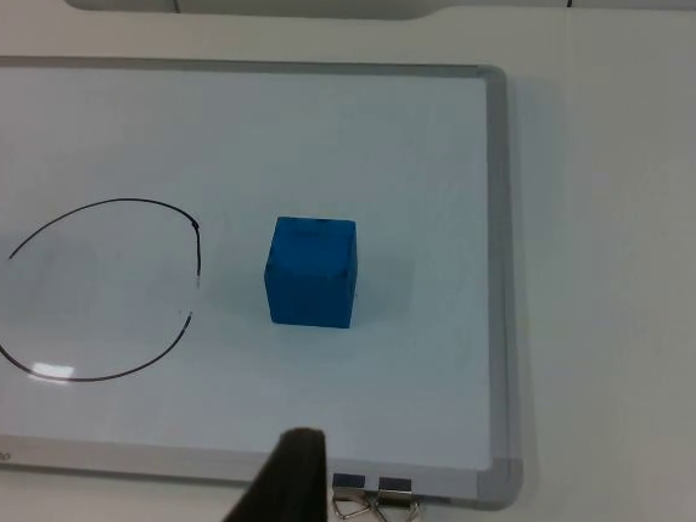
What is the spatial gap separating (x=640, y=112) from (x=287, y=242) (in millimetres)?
329

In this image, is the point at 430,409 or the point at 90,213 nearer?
the point at 430,409

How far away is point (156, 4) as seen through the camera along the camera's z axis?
777 millimetres

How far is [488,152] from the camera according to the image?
1.892ft

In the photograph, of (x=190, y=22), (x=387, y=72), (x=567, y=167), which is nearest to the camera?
(x=567, y=167)

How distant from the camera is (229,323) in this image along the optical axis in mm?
478

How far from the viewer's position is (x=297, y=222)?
18.34 inches

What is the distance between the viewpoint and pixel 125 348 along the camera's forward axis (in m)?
0.47

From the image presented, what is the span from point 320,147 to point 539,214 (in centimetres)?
17.8

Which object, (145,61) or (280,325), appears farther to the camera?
(145,61)

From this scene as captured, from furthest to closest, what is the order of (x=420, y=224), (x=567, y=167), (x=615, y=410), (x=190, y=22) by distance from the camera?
(x=190, y=22)
(x=567, y=167)
(x=420, y=224)
(x=615, y=410)

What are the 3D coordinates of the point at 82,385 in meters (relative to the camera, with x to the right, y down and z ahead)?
(-0.162, 0.076, 0.454)

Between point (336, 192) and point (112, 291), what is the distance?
0.17 m

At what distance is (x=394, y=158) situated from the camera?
0.58m

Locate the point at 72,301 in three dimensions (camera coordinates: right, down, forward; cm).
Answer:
(-18.3, 2.7, 49.8)

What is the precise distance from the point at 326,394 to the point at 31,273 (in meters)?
0.23

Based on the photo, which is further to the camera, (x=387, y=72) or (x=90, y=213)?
(x=387, y=72)

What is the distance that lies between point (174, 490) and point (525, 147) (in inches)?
14.26

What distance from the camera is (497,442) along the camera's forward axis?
412 mm

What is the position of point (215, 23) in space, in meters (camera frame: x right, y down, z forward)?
(-0.127, -0.228, 0.727)

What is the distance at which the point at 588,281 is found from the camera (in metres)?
0.49

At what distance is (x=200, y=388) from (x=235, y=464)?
0.06m

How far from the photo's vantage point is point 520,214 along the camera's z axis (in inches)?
21.04
